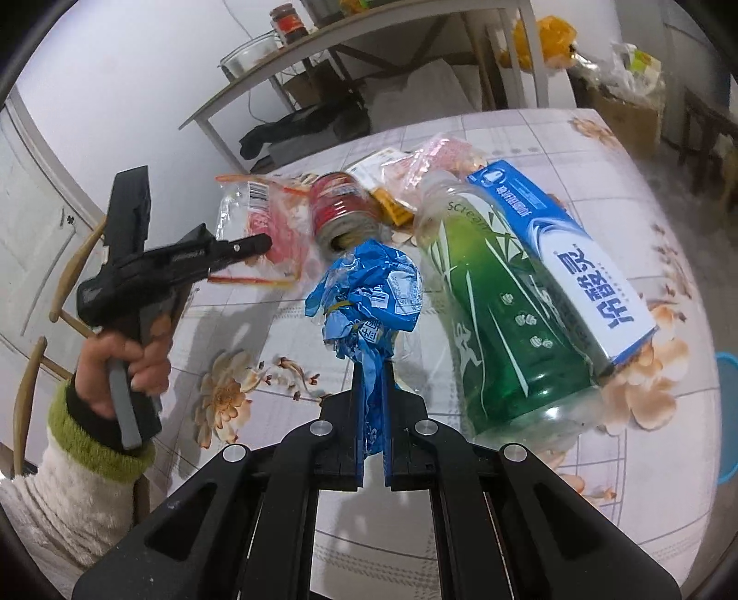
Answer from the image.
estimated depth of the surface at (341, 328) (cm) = 10.9
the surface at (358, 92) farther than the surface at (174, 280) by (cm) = 86.2
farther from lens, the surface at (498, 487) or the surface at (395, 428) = surface at (395, 428)
